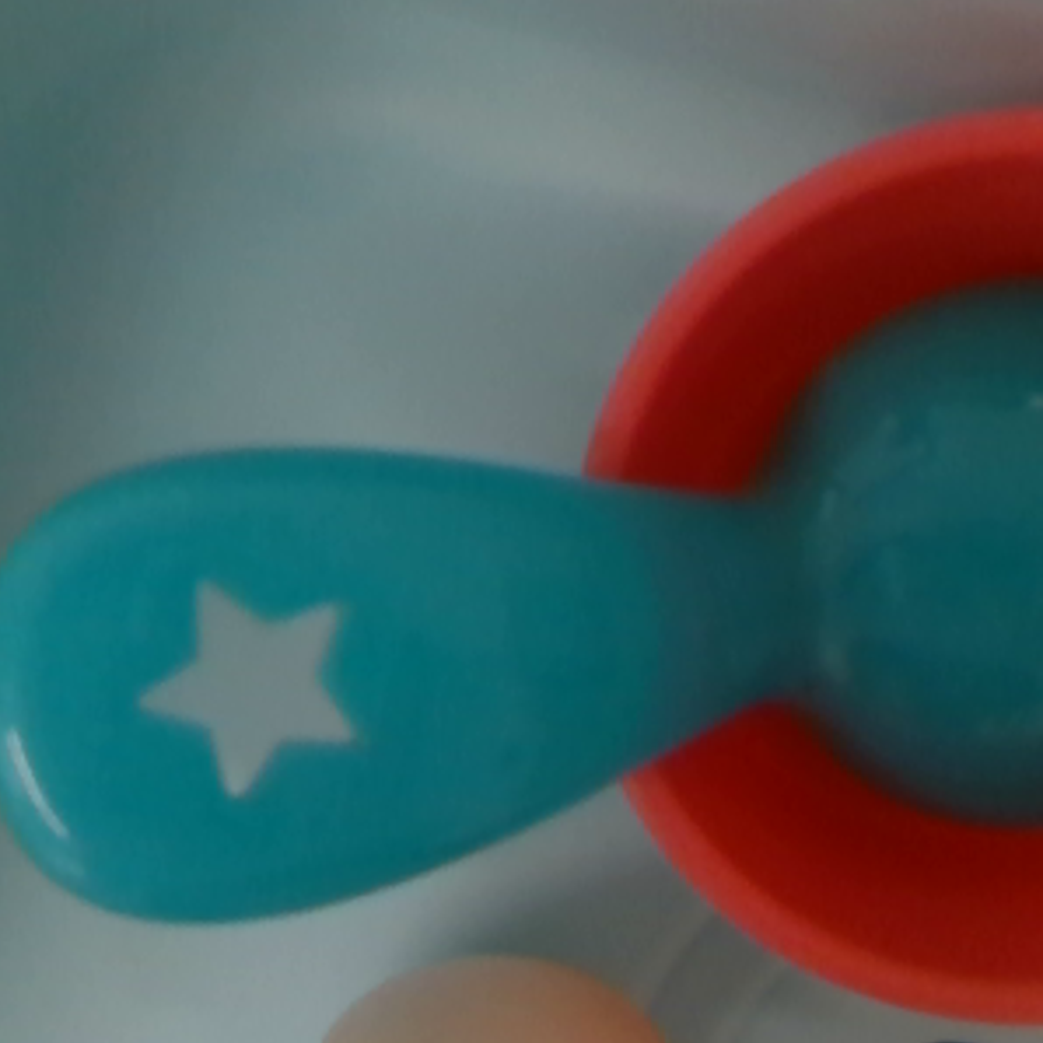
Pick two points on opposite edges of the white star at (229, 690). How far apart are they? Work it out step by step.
True size: about 1.0 cm
Edges: (166, 679), (342, 712)
Apparent size = sqrt((342 - 166)^2 + (712 - 679)^2) = 179 px
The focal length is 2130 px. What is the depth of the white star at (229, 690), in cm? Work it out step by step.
Depth = focal length * true size / apparent size = 2130 * 1.0 / 179 = 11.9 cm
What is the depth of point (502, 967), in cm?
17.6
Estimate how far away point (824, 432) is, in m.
0.158
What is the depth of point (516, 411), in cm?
18.1
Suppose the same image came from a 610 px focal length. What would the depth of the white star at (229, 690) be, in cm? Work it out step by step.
Depth = focal length * true size / apparent size = 610 * 1.0 / 179 = 3.4 cm
